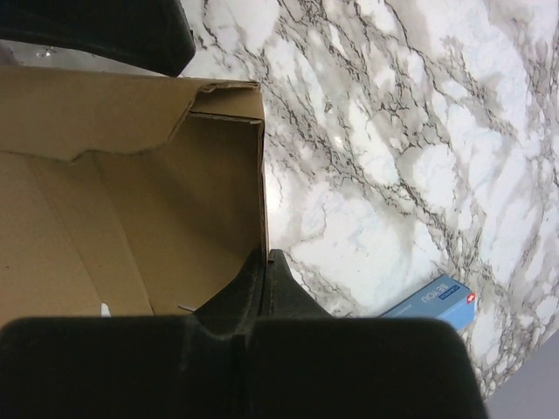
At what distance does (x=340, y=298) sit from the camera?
0.280 meters

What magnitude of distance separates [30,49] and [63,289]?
119mm

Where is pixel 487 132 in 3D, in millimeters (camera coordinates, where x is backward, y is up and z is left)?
(-285, 66, -173)

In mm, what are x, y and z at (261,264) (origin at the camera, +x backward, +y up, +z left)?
(-122, -19, 7)

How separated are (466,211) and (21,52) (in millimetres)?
331

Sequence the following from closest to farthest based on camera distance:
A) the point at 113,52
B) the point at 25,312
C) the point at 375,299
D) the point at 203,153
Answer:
the point at 113,52, the point at 203,153, the point at 25,312, the point at 375,299

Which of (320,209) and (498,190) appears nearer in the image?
(320,209)

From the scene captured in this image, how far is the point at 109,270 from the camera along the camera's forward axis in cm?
18.6

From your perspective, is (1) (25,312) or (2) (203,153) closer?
(2) (203,153)

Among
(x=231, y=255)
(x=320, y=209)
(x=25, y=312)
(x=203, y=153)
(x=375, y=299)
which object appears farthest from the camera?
(x=375, y=299)

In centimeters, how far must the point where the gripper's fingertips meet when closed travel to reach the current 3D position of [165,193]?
5.3

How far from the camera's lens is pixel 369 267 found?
281 millimetres

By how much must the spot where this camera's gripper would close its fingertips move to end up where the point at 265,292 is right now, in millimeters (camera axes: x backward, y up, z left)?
(54, -3, -1)

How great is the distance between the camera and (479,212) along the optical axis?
318 mm

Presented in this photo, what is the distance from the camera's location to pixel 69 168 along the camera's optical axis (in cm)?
15.7

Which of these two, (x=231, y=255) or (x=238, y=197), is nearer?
(x=238, y=197)

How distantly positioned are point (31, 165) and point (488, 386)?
563mm

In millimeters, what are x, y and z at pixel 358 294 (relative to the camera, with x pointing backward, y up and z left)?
(-287, -70, -64)

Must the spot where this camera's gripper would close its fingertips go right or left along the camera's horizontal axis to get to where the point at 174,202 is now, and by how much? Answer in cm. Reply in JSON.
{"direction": "left", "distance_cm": 4.2}

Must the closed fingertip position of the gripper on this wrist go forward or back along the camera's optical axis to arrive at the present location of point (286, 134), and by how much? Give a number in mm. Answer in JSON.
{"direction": "forward", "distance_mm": 61}

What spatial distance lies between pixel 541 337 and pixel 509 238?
23.0cm

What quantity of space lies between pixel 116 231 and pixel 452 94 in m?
0.247

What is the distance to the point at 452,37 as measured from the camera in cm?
23.7

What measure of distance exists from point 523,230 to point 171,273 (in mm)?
365

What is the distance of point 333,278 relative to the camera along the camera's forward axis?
268mm

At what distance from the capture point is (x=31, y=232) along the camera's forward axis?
0.164m

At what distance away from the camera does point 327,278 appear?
0.266 m
